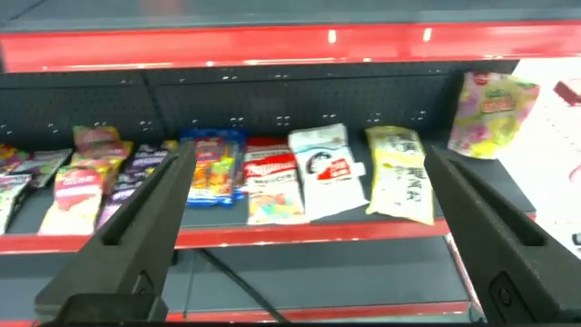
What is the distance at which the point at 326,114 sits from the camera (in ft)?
2.545

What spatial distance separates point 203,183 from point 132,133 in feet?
0.941

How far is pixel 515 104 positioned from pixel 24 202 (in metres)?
1.149

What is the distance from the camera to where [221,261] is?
972 millimetres

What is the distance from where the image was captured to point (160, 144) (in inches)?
30.14

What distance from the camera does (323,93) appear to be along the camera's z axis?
72.7cm

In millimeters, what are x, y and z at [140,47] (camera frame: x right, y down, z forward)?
(-164, -134, 324)

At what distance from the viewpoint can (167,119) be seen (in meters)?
0.756

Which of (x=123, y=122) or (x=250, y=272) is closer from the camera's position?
(x=123, y=122)

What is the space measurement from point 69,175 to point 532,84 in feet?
3.502

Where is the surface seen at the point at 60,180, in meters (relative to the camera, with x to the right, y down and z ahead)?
(-0.516, 0.023, 0.665)

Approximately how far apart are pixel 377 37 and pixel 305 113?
0.446 m

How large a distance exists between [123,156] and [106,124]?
0.338ft

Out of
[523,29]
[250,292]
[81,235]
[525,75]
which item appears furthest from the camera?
[250,292]

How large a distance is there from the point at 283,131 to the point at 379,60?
1.587 ft

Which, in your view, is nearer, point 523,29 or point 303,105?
point 523,29

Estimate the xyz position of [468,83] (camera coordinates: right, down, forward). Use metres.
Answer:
(0.413, -0.200, 0.684)

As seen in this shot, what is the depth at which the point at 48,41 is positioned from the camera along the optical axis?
1.043ft

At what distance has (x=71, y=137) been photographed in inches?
30.76

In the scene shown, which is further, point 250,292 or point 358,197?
point 250,292

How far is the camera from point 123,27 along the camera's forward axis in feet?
1.043

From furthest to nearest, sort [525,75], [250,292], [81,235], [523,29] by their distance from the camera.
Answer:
1. [250,292]
2. [525,75]
3. [81,235]
4. [523,29]

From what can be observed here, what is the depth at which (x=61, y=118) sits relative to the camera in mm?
738
